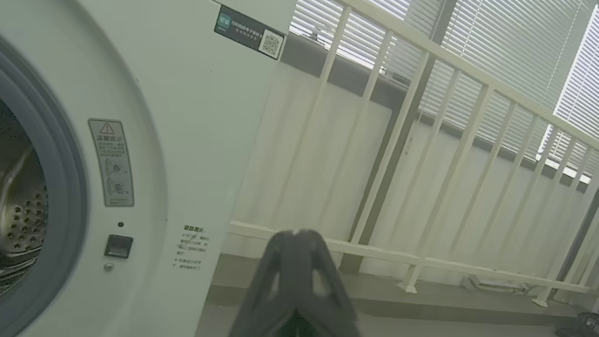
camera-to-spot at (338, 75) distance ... 1.5m
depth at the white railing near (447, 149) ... 1.8m
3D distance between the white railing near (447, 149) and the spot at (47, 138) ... 1.7m
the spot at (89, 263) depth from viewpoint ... 0.4m
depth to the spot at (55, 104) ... 0.4m
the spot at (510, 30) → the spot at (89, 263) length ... 2.0m
